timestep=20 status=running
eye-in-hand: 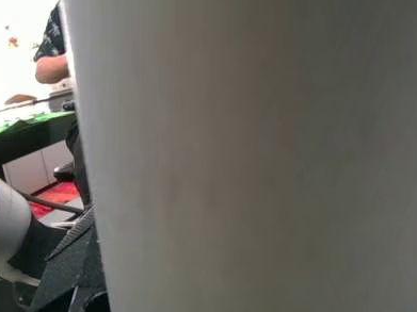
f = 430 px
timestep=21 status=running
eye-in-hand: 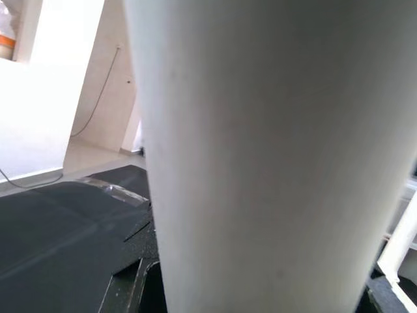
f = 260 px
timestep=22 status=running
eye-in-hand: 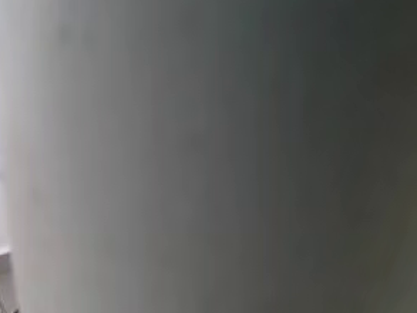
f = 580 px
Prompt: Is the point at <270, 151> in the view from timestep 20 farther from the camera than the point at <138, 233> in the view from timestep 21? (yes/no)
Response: No

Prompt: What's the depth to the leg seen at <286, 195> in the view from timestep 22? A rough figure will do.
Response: 4 cm

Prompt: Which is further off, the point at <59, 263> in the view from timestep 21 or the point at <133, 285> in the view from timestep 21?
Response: The point at <59, 263> in the view from timestep 21

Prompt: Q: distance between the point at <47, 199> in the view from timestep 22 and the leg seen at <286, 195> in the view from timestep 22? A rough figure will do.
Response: 2 cm

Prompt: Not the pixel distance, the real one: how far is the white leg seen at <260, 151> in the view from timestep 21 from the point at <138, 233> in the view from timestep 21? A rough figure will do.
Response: 5 cm

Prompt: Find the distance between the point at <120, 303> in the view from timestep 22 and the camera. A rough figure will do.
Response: 5 cm

